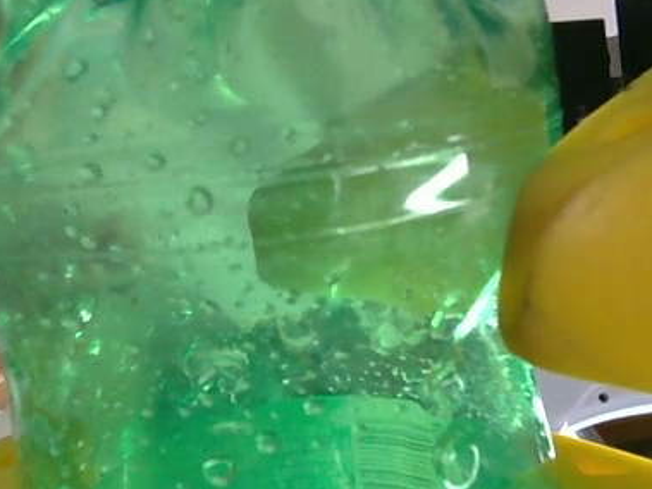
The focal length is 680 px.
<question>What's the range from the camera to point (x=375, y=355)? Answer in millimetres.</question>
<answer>~64 mm</answer>
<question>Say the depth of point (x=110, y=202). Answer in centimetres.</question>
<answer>~6.2 cm</answer>
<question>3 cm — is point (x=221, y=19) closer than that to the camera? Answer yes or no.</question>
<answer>no</answer>
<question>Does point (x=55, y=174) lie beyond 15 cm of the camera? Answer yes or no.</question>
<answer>no</answer>
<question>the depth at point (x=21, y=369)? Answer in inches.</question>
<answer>~2.7 in</answer>
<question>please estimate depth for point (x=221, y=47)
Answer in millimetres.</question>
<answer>~60 mm</answer>
